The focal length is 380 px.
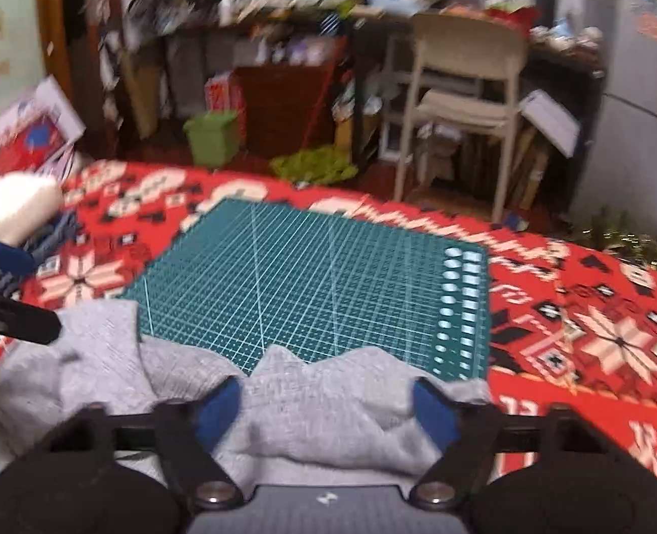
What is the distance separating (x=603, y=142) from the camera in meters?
1.058

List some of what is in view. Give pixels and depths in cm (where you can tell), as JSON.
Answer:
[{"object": "crumpled grey garment", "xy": [319, 414]}, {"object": "green cutting mat", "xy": [314, 272], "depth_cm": 31.8}, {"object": "folded white cloth", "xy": [12, 208], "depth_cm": 28.8}]

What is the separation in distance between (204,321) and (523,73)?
4.959ft

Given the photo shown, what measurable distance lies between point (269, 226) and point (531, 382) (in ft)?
0.914

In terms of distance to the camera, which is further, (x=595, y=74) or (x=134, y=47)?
(x=134, y=47)

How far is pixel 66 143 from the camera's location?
4.135 feet

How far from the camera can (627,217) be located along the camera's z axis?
1.135 m

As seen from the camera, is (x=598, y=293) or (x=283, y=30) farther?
(x=283, y=30)

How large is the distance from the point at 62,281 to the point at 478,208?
1403mm

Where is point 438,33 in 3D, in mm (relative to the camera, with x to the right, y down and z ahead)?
(310, -668, 884)

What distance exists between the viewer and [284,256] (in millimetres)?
335

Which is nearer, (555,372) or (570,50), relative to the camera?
(555,372)

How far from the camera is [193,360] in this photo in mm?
203

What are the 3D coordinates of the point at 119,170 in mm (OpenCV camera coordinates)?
(-331, -159, 517)

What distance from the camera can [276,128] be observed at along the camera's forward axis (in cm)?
172.9

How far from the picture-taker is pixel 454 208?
4.557 ft

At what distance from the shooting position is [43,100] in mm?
1117

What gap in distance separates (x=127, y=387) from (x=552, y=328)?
11.93 inches
